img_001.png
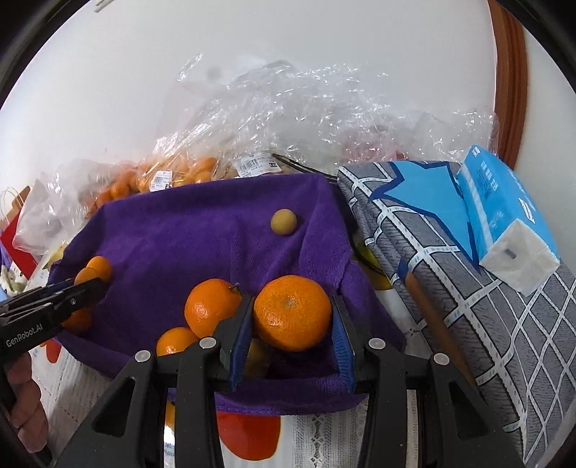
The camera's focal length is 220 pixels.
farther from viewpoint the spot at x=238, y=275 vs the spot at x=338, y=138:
spot at x=338, y=138
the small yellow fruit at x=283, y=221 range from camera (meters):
0.201
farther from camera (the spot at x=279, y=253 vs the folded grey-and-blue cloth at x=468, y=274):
spot at x=279, y=253
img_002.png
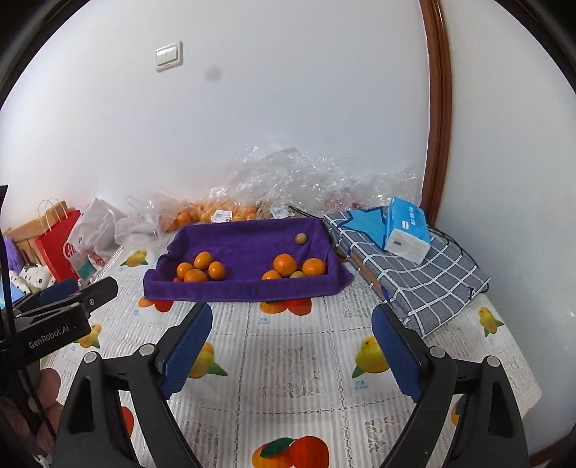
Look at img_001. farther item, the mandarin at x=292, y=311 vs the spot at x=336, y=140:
spot at x=336, y=140
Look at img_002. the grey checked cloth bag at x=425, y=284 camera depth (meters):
0.343
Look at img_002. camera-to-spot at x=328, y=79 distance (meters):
0.475
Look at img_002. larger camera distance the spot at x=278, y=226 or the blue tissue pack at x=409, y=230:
spot at x=278, y=226
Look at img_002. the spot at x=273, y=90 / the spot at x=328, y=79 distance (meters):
0.155
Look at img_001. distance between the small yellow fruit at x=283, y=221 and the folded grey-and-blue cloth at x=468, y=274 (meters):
0.158
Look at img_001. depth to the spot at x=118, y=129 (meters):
0.319
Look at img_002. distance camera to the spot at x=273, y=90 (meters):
0.492
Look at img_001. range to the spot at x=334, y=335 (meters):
0.097
